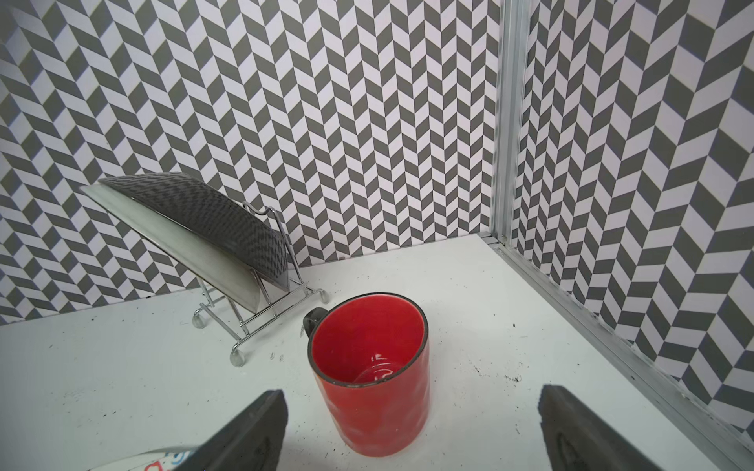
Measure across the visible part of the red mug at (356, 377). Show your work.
Real span ≈ 7.6 cm
Edge pixels: (317, 383), (428, 367)
Span in the image = √((428 − 317)² + (383 − 367)²) = 112 px
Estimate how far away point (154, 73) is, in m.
0.34
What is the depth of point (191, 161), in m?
0.39
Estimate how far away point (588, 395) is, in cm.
24.0
